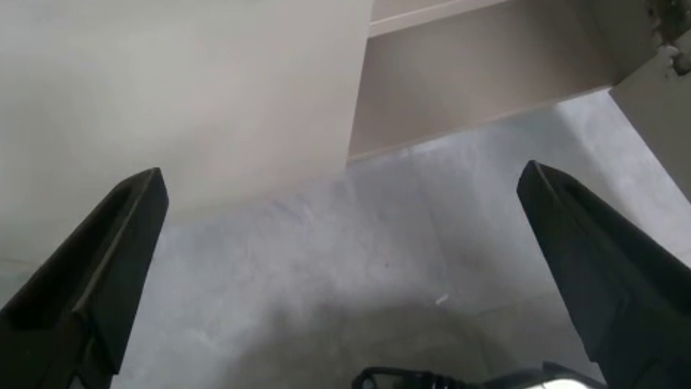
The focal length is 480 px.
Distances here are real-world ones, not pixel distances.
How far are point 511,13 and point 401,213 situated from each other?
300 millimetres

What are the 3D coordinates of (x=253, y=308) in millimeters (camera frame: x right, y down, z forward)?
(-130, 159, 655)

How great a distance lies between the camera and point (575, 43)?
0.636 meters

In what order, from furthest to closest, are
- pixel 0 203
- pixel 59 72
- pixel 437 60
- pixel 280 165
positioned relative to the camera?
pixel 437 60 > pixel 280 165 > pixel 0 203 > pixel 59 72

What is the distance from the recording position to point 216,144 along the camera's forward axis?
36.7 cm

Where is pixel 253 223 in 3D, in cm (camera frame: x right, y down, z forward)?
(-13.4, 4.2, 68.0)

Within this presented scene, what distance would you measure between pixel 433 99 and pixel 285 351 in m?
0.386

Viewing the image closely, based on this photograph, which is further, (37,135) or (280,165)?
(280,165)

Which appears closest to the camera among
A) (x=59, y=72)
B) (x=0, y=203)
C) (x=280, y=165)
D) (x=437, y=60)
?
(x=59, y=72)

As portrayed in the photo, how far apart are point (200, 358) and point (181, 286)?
10.2cm

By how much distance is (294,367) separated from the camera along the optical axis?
2.112 ft

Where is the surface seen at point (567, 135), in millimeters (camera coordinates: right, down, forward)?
(329, -88, 742)

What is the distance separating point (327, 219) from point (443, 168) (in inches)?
7.39

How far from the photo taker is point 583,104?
75.3cm

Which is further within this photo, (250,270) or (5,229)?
(250,270)

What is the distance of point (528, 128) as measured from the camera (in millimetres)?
743

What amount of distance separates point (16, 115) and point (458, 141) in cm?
60.3

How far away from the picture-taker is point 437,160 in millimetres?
720

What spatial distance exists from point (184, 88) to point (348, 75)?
11.9 cm

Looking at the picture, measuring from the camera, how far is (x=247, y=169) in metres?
0.452

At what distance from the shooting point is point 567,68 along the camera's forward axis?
24.74 inches

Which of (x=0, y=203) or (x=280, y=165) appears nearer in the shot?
(x=0, y=203)

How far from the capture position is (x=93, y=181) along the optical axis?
1.149ft
